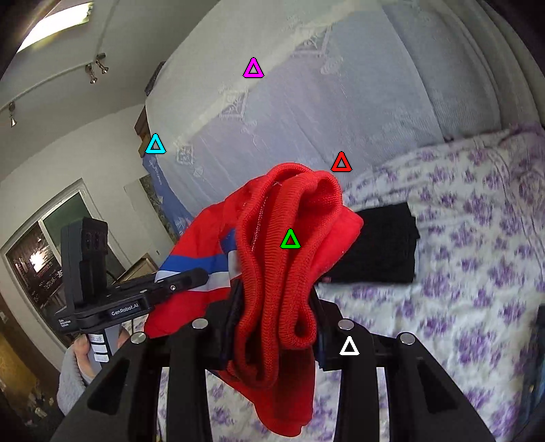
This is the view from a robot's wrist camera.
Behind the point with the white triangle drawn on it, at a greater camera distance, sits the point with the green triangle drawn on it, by 0.9 in.
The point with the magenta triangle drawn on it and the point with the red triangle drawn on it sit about 20.8 in from each other.
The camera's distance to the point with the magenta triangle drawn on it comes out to 25.7 in.
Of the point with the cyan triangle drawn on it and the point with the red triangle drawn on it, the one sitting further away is the point with the cyan triangle drawn on it.
